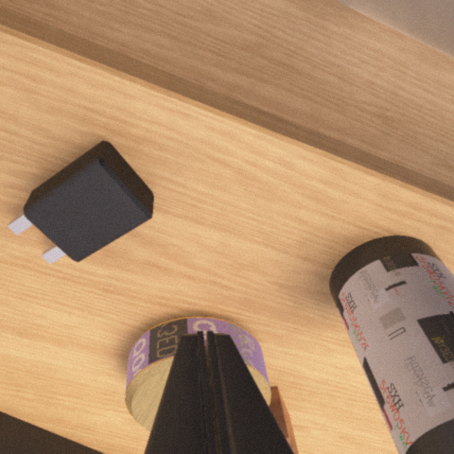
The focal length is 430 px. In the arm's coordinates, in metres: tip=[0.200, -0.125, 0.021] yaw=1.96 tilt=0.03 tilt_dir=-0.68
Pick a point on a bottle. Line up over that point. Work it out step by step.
Bottle: at (410, 340)
Where the gripper would land: (189, 155)
Offset right in the picture ≈ 0.088 m
Offset up in the picture ≈ -0.051 m
Picture right, in the arm's axes = (cos(yaw), sin(yaw)) = (cos(1.96), sin(1.96)) = (-0.379, 0.925)
Picture up, in the arm's axes = (-sin(yaw), cos(yaw)) = (-0.925, -0.379)
Move = offset right × picture right + offset up × picture up = 0.088 × (-0.379, 0.925) + (-0.051) × (-0.925, -0.379) = (0.014, 0.101) m
New position = tip + move = (0.200, -0.125) + (0.014, 0.101) = (0.214, -0.024) m
Length of the move = √(0.014² + 0.101²) = 0.102 m
Lined up before the move (within 0.02 m)? 0.102 ≥ 0.02, so no
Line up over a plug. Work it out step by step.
Plug: at (87, 204)
Where the gripper would land: (189, 155)
Offset right in the picture ≈ -0.044 m
Offset up in the picture ≈ -0.012 m
Picture right, in the arm's axes = (cos(yaw), sin(yaw)) = (cos(1.96), sin(1.96)) = (-0.379, 0.925)
Picture up, in the arm's axes = (-sin(yaw), cos(yaw)) = (-0.925, -0.379)
Move = offset right × picture right + offset up × picture up = -0.044 × (-0.379, 0.925) + (-0.012) × (-0.925, -0.379) = (0.028, -0.036) m
New position = tip + move = (0.200, -0.125) + (0.028, -0.036) = (0.228, -0.161) m
Length of the move = √(0.028² + (-0.036)²) = 0.046 m
Lined up before the move (within 0.02 m)? 0.046 ≥ 0.02, so no
